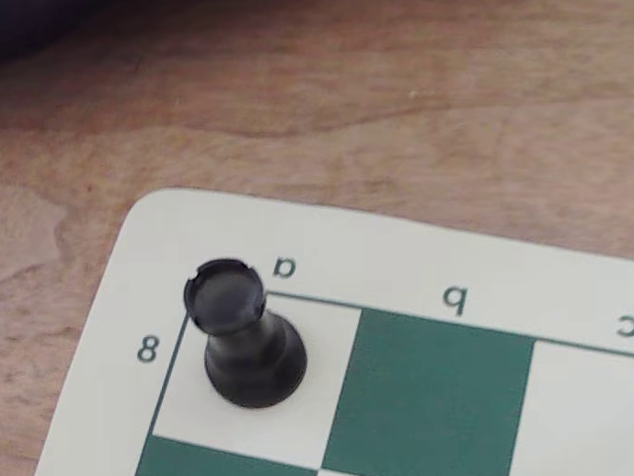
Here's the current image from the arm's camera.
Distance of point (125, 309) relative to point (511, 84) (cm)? About 10.4 centimeters
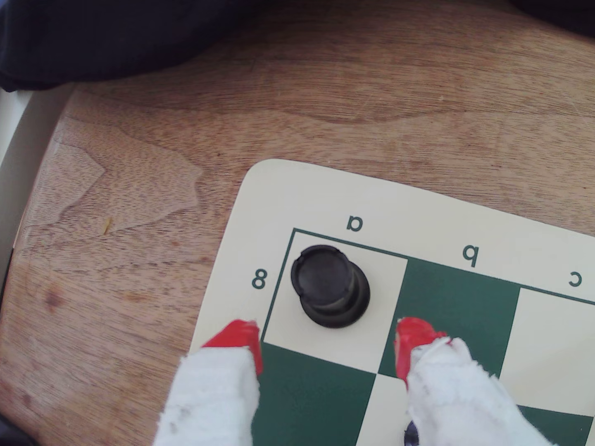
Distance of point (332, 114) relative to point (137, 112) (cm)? About 7.9 centimeters
